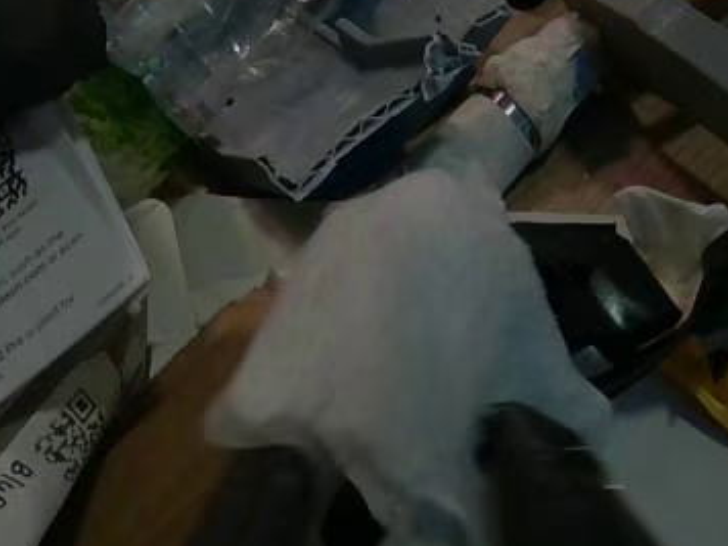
**Question:** How much is the distance from point x=471, y=19 to point x=307, y=170 in centimeters? A rough figure will do.
**Answer:** 6

**Question:** which is deeper point x=471, y=19 or point x=438, y=228
**Answer:** point x=471, y=19

**Question:** how far apart point x=438, y=228 and point x=72, y=465
In centimeters, please. A rough figure will do.
**Answer:** 7

**Question:** i need the depth for point x=499, y=324
In centimeters, please. A rough figure will do.
**Answer:** 11

**Question:** What's the depth to point x=129, y=450 in centimeters? A rough figure will do.
**Answer:** 14

**Question:** What depth does the camera see point x=72, y=465 at in centimeters? A rough figure will do.
**Answer:** 13

